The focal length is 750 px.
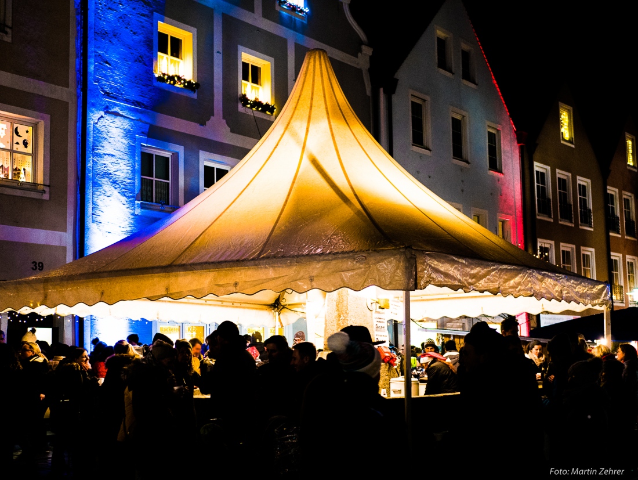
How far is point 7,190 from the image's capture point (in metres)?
14.1

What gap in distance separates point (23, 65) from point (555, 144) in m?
21.0

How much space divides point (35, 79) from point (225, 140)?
4.79 meters

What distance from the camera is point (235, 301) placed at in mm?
12727

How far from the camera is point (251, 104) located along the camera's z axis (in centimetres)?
1878

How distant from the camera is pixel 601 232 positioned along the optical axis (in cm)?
3106

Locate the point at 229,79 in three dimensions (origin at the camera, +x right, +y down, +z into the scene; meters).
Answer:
(-2.21, -3.94, 18.44)

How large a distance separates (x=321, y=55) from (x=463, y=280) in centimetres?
511

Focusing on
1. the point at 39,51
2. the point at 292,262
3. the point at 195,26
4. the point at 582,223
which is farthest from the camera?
the point at 582,223

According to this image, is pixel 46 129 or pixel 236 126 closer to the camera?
pixel 46 129

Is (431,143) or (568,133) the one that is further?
(568,133)

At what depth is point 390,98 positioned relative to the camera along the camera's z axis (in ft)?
73.1

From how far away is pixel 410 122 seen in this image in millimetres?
22984

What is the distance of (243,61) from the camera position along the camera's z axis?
1906cm

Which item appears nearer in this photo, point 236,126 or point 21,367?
point 21,367

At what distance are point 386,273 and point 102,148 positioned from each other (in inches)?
417

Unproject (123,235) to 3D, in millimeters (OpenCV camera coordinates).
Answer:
(-4138, -86, 15883)

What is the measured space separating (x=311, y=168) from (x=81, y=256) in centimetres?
760

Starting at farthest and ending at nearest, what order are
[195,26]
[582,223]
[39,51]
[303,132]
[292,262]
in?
[582,223]
[195,26]
[39,51]
[303,132]
[292,262]

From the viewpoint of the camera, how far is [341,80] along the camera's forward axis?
21156 mm

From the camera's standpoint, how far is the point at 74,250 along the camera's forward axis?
1506cm

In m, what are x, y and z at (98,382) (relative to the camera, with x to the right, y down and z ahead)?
(-3.04, 1.97, 10.36)

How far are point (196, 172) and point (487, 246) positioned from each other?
10.5 meters
